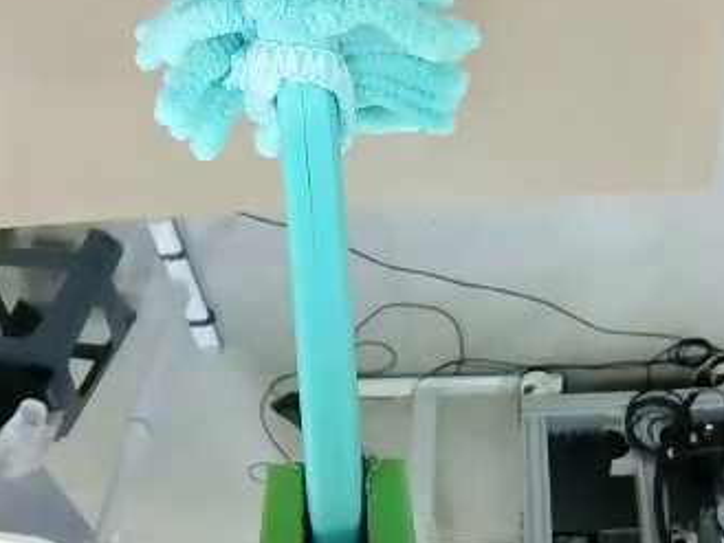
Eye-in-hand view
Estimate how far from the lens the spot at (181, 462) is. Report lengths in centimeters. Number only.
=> 251.0
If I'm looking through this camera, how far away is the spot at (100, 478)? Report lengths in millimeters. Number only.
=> 2666
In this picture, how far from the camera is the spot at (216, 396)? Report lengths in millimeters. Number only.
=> 2248
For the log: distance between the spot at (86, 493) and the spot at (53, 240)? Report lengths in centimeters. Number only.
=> 135.3
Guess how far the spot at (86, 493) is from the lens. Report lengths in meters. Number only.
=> 2.798
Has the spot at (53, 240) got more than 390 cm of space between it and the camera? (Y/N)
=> N.
